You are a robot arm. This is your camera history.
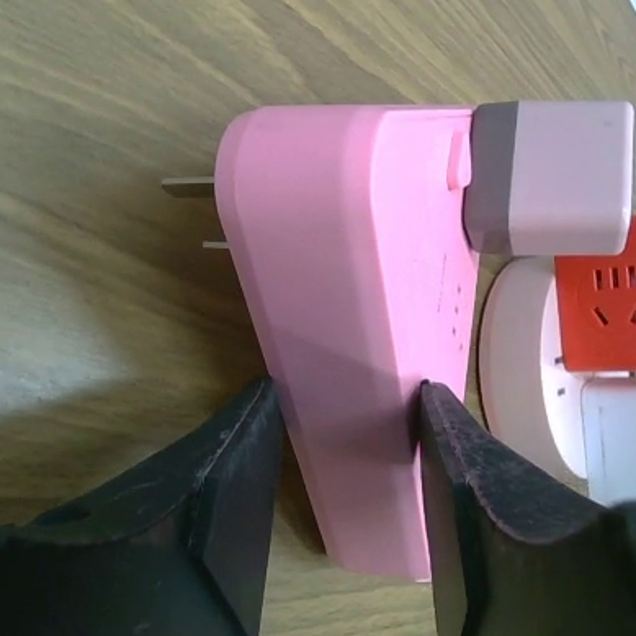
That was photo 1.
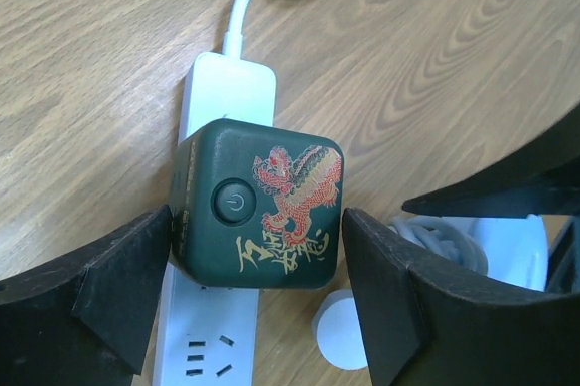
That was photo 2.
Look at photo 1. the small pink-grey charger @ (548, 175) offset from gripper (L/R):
right by 52mm
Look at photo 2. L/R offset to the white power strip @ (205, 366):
left by 25mm
